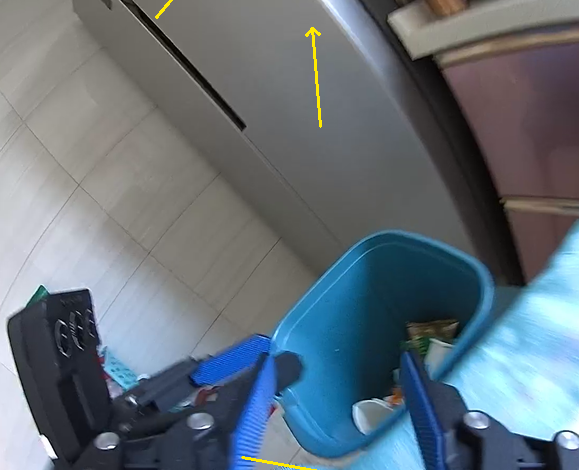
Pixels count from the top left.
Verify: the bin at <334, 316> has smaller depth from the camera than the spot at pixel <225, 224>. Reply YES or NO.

YES

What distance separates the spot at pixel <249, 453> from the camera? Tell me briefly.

About 74 mm from the camera.

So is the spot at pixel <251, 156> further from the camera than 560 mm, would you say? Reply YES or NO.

YES

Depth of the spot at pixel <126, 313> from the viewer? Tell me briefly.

Depth: 1122 mm.

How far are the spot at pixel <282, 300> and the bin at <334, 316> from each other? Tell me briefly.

The distance is about 1058 mm.

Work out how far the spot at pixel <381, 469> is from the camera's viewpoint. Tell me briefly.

It's about 117 mm away.

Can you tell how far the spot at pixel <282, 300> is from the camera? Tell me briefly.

Estimated at 1431 mm.

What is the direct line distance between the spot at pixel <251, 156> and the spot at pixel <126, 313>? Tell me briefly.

The distance is about 751 mm.

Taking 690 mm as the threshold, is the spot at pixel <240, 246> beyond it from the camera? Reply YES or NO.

YES

